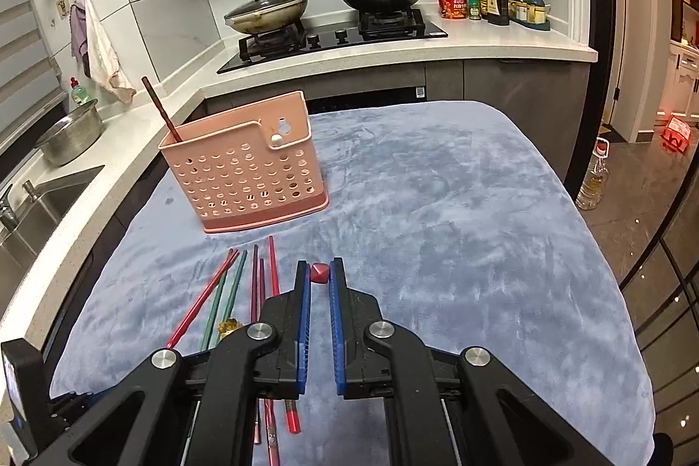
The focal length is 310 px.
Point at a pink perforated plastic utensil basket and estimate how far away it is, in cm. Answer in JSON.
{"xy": [245, 166], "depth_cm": 36.3}
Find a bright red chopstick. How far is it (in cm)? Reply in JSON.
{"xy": [192, 312], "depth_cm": 32.1}
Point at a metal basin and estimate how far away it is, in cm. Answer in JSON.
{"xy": [62, 193], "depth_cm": 64.7}
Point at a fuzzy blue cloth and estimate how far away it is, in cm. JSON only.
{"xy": [447, 218], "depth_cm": 34.4}
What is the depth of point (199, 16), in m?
1.119
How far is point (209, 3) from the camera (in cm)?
119.6
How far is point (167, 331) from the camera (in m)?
0.306
